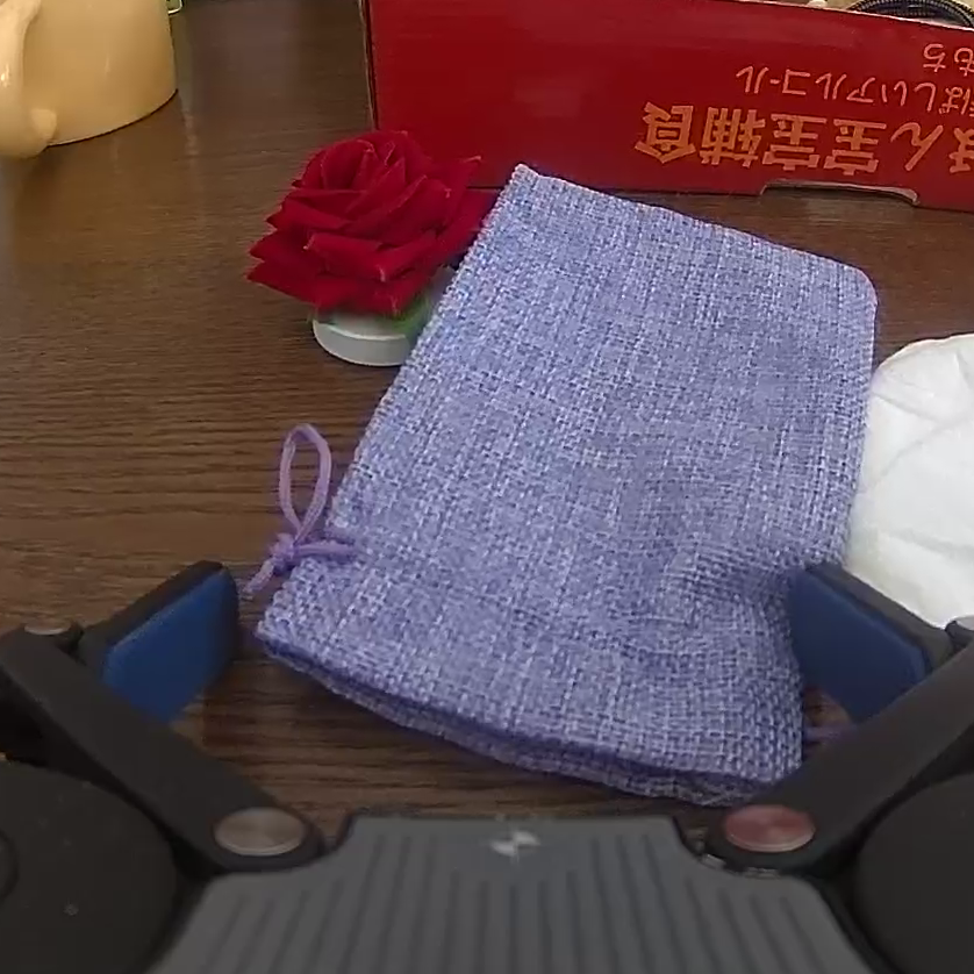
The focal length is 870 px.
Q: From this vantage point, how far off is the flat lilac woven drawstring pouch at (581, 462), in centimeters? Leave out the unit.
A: 16.7
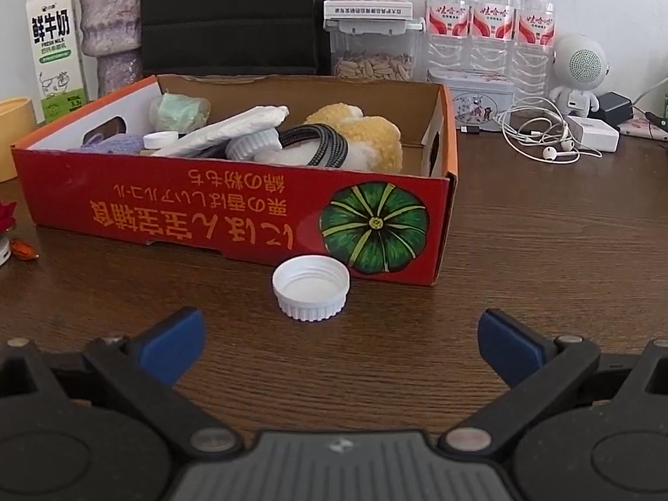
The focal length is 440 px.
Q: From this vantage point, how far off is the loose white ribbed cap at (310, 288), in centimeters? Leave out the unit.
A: 22.8
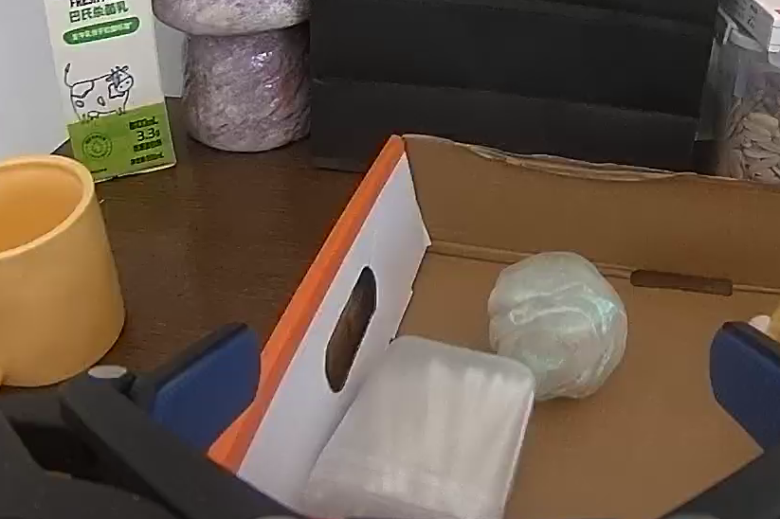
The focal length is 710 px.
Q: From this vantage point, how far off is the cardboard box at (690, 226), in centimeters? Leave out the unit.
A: 36.7
